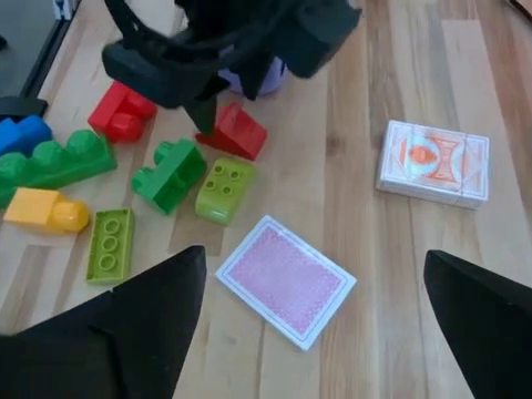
In image terms, the vertical direction the card box at (x=435, y=165) must move to reach the pink-backed card is down.
Carrying the card box at (x=435, y=165) to the pink-backed card means a horizontal move to the left in the frame.
